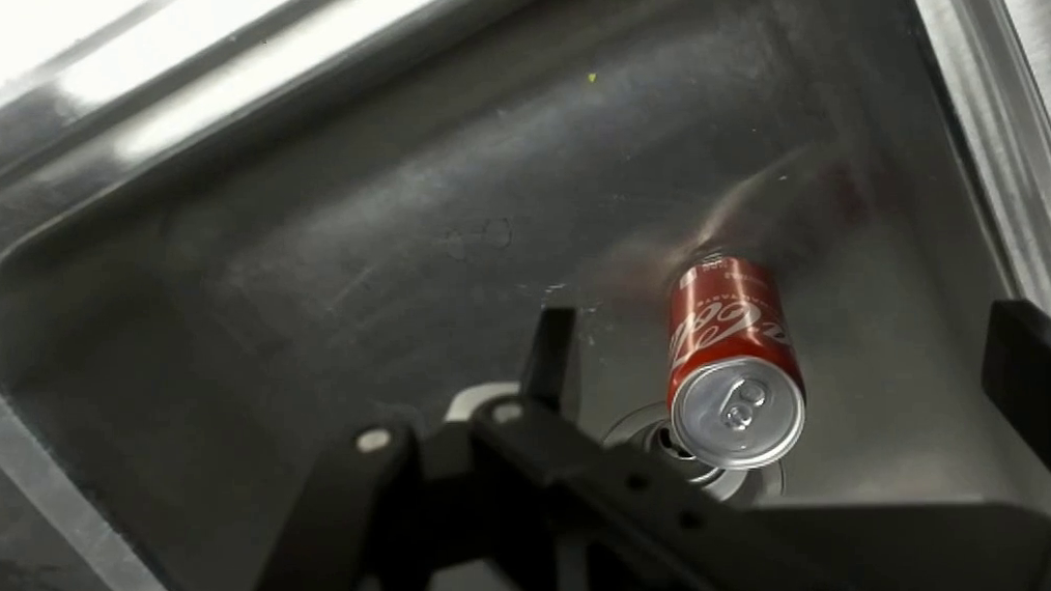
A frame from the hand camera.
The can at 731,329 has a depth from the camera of 32 centimetres.
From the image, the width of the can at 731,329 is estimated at 5 centimetres.
